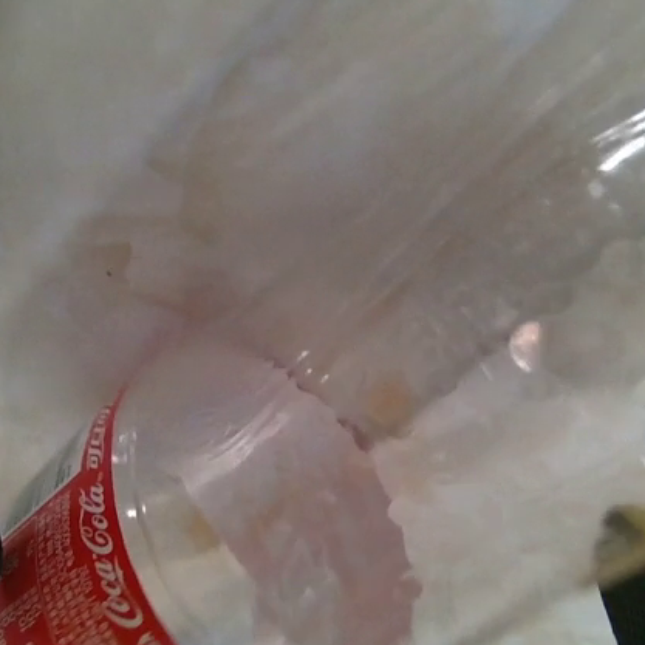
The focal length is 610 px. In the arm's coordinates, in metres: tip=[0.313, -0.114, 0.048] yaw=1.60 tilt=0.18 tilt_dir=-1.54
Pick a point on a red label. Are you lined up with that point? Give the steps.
Red label: at (71, 611)
Where the gripper would land: (328, 409)
Error right in the picture ≈ -0.030 m
Error up in the picture ≈ -0.004 m
Picture right, in the arm's axes = (cos(yaw), sin(yaw)) = (cos(1.60), sin(1.60)) = (-0.029, 1.000)
Picture up, in the arm's axes = (-sin(yaw), cos(yaw)) = (-1.000, -0.029)
Move = error right · picture right + error up · picture up = -0.030 · (-0.029, 1.000) + (-0.004) · (-1.000, -0.029) = (0.005, -0.030) m
New position = tip + move = (0.313, -0.114) + (0.005, -0.030) = (0.318, -0.144) m
Distance to move = √(0.005² + (-0.030)²) = 0.030 m
Lined up (within 0.02 m)? 0.030 ≥ 0.02, so no
